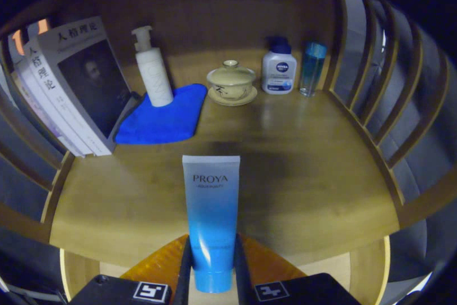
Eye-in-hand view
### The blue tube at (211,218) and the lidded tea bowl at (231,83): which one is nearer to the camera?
The blue tube

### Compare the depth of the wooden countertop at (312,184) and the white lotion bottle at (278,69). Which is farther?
The white lotion bottle

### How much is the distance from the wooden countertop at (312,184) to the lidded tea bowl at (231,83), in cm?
Approx. 20.7 centimeters

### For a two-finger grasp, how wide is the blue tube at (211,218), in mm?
Approx. 35 millimeters

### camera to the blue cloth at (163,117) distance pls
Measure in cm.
Approx. 28.5 centimeters

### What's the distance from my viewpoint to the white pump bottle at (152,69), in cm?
Approx. 24.5 centimeters

